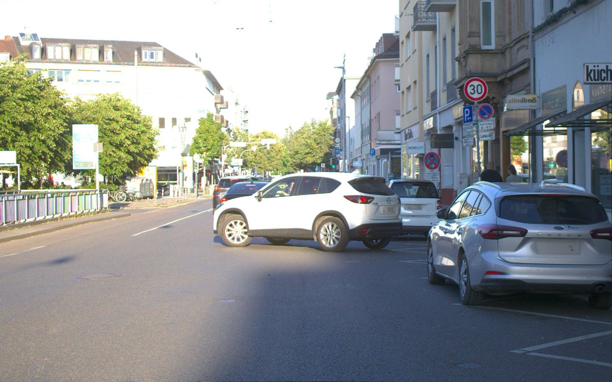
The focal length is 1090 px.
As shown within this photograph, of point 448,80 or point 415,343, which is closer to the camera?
point 415,343

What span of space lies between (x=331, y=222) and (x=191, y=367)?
47.7 ft

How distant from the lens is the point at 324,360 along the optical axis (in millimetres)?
8922

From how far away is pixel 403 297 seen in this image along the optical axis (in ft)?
45.4

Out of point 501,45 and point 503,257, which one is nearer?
point 503,257

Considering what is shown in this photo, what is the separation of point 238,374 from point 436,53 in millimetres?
48753

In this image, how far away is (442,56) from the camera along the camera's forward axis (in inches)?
2072

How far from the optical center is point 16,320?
11.4 m

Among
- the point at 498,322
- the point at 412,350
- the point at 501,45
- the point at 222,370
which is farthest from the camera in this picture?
the point at 501,45

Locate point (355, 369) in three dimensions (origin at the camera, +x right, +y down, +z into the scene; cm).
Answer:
(40, 142, 854)

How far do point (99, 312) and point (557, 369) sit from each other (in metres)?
5.53

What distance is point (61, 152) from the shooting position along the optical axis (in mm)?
60859

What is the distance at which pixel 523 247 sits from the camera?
12.0m

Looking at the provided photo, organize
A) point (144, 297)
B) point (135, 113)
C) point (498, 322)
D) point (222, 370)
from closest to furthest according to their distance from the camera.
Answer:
point (222, 370), point (498, 322), point (144, 297), point (135, 113)

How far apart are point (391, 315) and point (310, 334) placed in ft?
5.91

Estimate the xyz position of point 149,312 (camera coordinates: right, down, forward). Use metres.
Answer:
(-1.69, 1.37, 11.99)

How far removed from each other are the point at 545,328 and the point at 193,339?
366cm

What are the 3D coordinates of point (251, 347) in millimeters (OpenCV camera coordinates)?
(-453, 1388, 9493)

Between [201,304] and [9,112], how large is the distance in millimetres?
47766

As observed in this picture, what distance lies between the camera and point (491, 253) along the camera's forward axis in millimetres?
12142

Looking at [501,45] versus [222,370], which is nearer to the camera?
[222,370]

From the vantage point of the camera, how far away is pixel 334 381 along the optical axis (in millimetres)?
7883

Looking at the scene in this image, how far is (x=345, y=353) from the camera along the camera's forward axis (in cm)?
918
